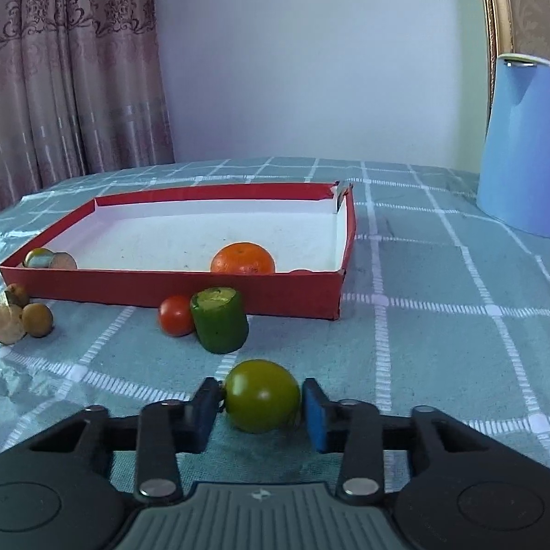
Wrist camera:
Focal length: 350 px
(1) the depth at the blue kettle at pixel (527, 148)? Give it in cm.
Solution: Around 29cm.
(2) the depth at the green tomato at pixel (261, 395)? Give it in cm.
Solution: Around 13cm.
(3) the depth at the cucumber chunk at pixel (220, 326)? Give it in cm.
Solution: Around 20cm.
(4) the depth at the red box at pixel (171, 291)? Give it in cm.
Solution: Around 23cm.
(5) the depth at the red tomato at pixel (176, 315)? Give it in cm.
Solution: Around 21cm.
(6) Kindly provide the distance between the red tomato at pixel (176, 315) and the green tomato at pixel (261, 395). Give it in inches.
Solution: Roughly 4in.
